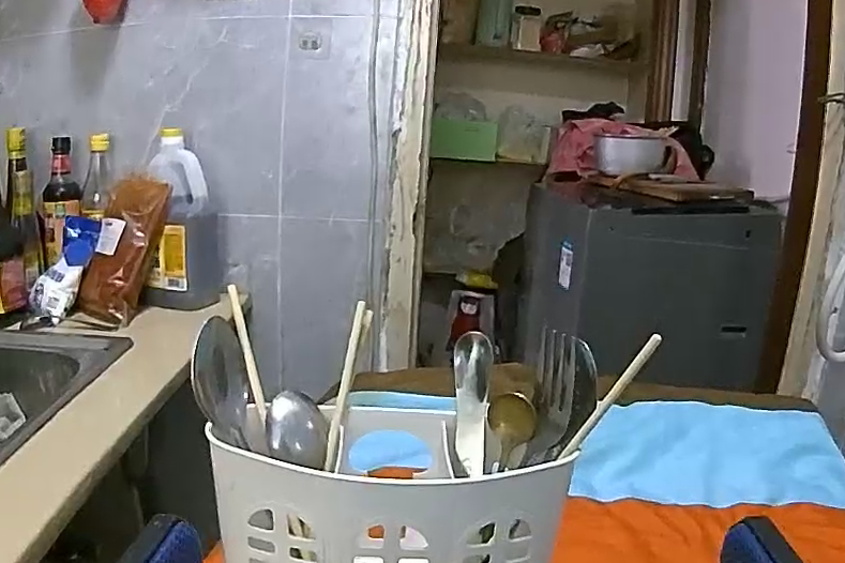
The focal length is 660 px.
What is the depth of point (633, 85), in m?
2.12
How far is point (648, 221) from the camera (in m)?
1.33
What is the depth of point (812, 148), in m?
1.01
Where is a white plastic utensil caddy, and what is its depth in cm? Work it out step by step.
Pixel: (436, 562)
Opposite edges: (220, 529), (555, 537)
Size in pixels = √((555 - 220)² + (537 - 529)²) = 335 px
Real size ≈ 17.4 cm
Distance = focal length · real size / size in pixels = 660 · 17.4 / 335 = 34.3 cm
